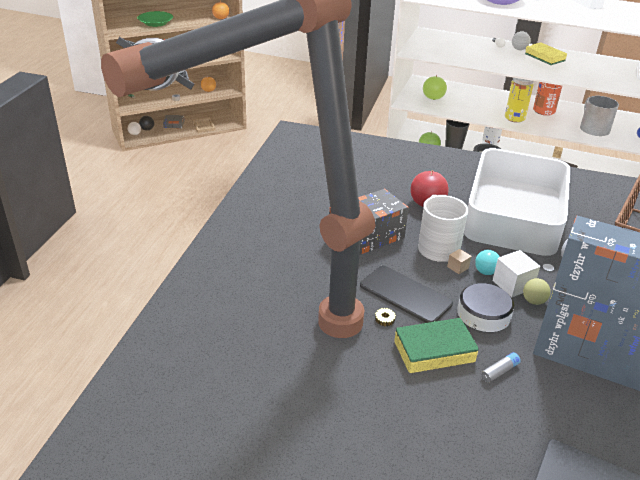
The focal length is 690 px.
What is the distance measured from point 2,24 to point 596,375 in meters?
4.118

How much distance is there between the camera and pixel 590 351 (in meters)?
0.996

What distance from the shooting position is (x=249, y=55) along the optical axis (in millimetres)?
3847

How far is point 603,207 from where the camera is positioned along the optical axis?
1379 mm

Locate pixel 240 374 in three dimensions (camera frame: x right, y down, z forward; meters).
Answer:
(-0.114, 0.193, 0.994)

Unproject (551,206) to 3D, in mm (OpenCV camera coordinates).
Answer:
(458, -66, 1370)

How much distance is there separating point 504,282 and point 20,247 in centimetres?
163.6

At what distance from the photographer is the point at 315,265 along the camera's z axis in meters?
1.200

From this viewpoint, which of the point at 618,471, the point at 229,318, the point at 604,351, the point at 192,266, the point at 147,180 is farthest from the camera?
the point at 147,180

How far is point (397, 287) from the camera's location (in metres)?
1.148

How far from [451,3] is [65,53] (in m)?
2.537

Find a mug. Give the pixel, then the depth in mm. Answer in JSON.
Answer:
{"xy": [442, 231], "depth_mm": 1182}

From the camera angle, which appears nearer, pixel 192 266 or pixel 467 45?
pixel 192 266

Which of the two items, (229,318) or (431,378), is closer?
(431,378)

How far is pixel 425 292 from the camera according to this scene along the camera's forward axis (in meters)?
1.140

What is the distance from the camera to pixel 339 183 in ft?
3.023

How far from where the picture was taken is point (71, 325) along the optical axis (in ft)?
6.895

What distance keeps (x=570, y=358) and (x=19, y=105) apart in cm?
182.2
